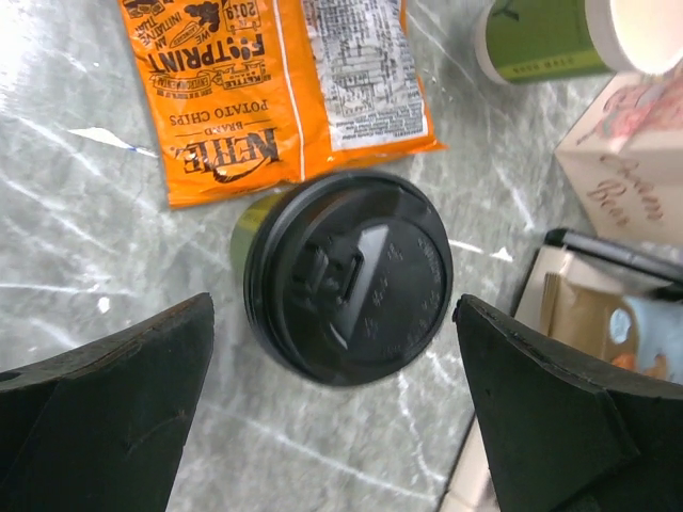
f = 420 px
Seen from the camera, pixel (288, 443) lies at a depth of 29 cm.
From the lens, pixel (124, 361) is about 9 cm away.
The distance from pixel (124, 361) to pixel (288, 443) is 22 cm.
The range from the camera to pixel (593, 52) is 23 cm.
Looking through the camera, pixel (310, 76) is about 23 cm away.
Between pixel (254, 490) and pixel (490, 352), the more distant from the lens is pixel (254, 490).
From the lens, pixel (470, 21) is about 31 cm away.
